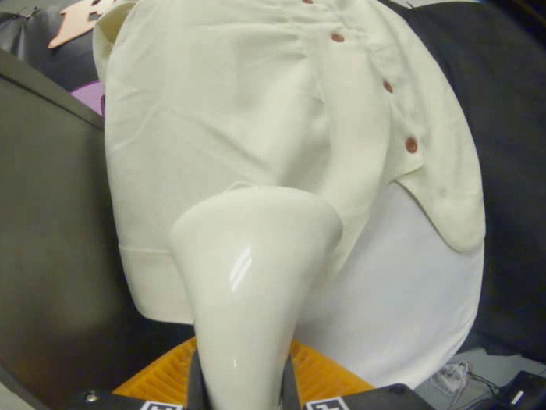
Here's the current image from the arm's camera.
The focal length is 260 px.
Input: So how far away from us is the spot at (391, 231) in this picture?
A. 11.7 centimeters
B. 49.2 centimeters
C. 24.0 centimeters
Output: C. 24.0 centimeters
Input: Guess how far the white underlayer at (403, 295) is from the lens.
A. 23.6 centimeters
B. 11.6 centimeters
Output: A. 23.6 centimeters
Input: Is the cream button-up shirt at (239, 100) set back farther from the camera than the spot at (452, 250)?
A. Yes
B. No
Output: B. No
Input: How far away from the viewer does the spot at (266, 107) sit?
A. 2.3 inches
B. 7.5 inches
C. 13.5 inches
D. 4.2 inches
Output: B. 7.5 inches
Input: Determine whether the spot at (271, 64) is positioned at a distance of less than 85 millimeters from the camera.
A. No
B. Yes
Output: A. No
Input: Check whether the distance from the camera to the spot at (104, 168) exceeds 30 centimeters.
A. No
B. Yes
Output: A. No
